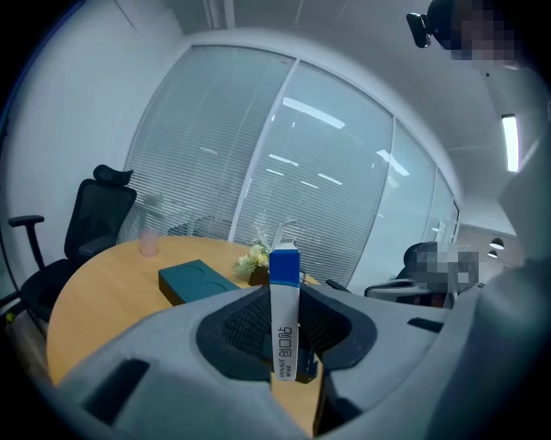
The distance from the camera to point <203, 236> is 32.9 in.
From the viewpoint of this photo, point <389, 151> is 35.8 in away.
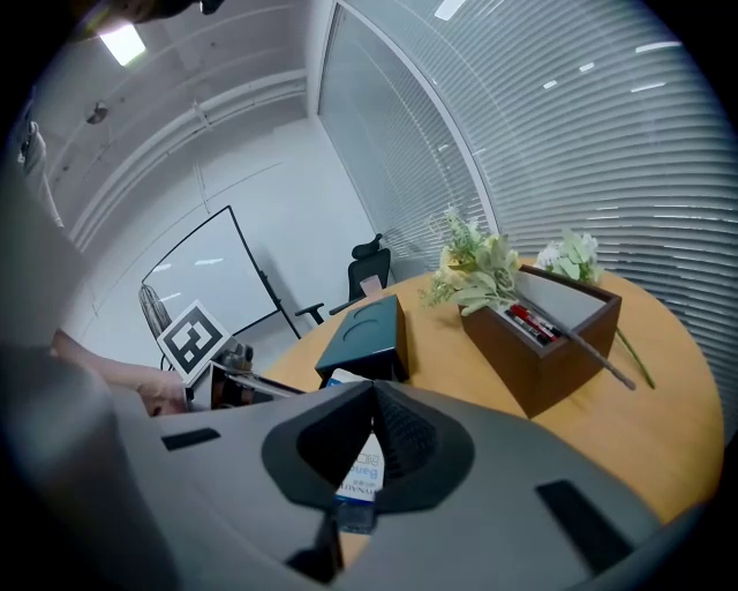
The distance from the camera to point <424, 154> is 24.4 in.
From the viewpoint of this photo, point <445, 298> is 11.5 in away.
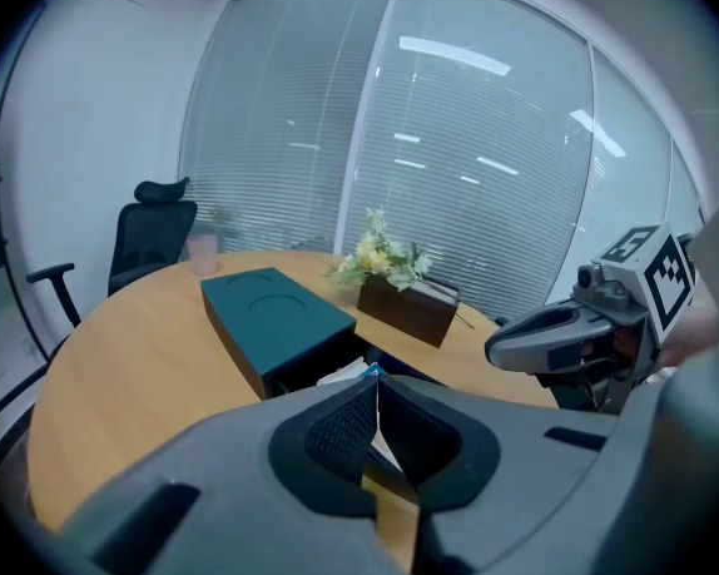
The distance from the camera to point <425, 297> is 13.2 in.
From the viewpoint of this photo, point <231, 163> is 28.9 in away.
